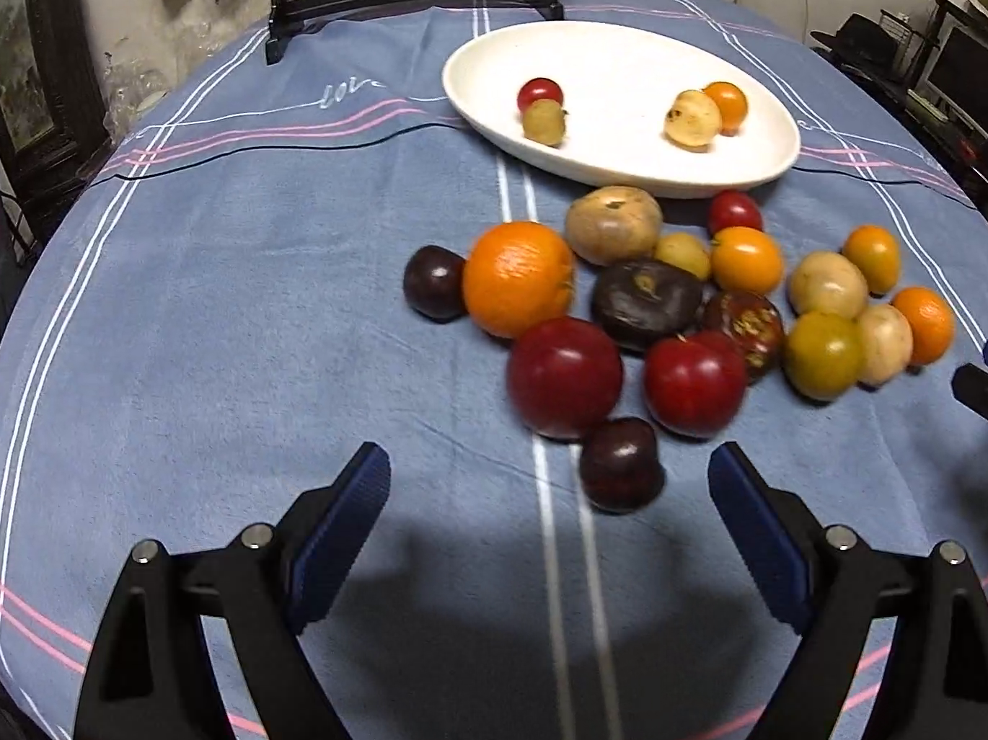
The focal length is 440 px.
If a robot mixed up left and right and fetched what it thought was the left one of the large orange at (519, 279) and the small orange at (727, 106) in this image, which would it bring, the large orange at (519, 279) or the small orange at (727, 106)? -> the small orange
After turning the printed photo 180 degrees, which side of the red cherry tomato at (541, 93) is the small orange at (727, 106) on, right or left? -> left
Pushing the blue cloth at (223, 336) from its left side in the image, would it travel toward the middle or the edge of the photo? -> the middle
